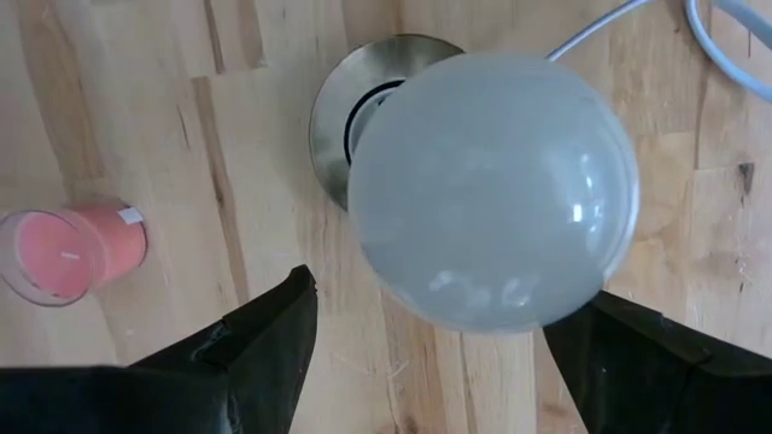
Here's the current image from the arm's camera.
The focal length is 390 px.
estimated width of the bulb located at (495,180) (centimeters): 5.8
